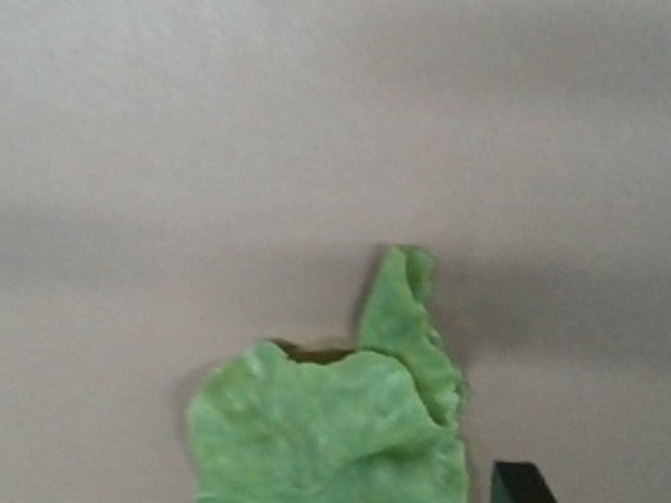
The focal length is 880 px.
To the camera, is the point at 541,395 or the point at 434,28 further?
the point at 541,395

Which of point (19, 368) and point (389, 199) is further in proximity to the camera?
point (19, 368)

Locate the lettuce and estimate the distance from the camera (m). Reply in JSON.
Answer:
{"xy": [333, 490], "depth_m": 0.328}

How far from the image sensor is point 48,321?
323mm

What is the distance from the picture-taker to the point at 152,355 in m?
0.325

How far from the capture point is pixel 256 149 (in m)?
0.303

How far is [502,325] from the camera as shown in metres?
0.315

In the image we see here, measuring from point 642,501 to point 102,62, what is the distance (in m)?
0.249

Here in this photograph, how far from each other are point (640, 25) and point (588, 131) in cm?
3.8

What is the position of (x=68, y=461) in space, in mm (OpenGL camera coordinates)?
(-102, -80, -337)

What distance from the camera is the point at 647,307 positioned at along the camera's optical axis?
0.311m

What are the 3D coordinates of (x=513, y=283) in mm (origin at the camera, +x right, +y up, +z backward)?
(62, -10, -311)

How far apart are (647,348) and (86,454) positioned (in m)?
0.209

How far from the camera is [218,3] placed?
0.291 meters

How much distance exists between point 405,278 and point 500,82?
0.074m

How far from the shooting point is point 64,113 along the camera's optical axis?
30.3 centimetres

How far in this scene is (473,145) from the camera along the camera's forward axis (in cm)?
29.9

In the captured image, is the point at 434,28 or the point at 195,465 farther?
the point at 195,465
